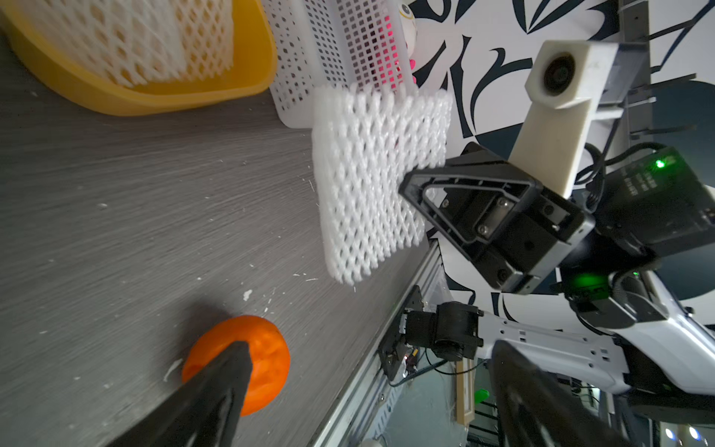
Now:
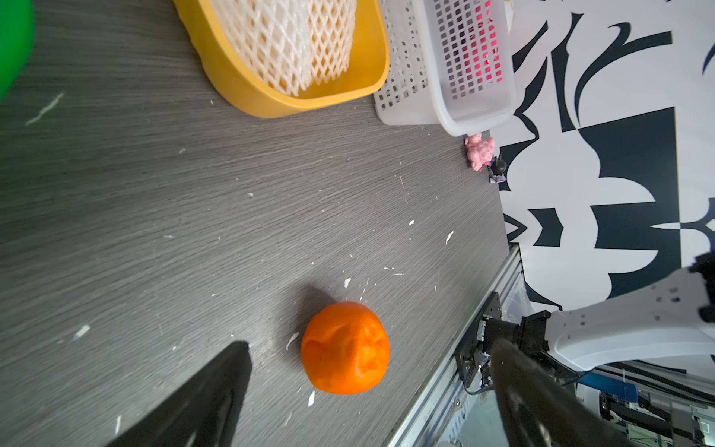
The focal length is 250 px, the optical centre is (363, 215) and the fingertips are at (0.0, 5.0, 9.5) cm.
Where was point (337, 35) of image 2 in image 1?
[218, 29]
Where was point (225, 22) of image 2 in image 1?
out of view
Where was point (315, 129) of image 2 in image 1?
[198, 131]
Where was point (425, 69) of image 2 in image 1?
[312, 73]
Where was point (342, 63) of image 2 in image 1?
[227, 59]
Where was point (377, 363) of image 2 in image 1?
[271, 376]
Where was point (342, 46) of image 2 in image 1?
[225, 41]
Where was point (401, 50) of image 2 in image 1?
[290, 51]
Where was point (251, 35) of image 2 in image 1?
[66, 14]
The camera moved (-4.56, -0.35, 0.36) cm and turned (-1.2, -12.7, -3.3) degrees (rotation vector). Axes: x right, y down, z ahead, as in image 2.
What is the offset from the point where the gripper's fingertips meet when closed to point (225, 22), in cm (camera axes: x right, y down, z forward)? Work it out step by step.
In image 1: out of view, so can't triangulate
Depth: about 14.1 cm
Right of the camera: about -7.8 cm
Down from the camera: about -10.2 cm
From the fingertips = (right, down, depth) - fingertips = (-7.8, -10.2, 14.1) - (0.0, 5.0, 9.5) = (-7.8, -15.2, 4.6) cm
Between the fingers? no
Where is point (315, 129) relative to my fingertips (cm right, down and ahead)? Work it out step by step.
In image 1: (198, 131)
Lens distortion: small
Corrected for the turn = (198, 131) rotated by (1.2, 12.7, 3.3) degrees = (272, 127)
Parallax in x = 272 - 315 = -43 px
Pixels from centre = 272 - 363 = -91 px
Depth = (focal length * move right - pixels from centre * move ahead) / parallax = (250 * (-4.56) - (-91) * 0.36) / (-43) = (-1140 - (-32.76)) / (-43) = -1107.24 / (-43) = 25.7 cm
Right of the camera: about -4.9 cm
Down from the camera: about -8.3 cm
From the fingertips = (right, down, depth) - fingertips = (-4.9, -8.3, 25.7) - (0.0, 5.0, 9.5) = (-4.9, -13.3, 16.2) cm
Between the fingers? no
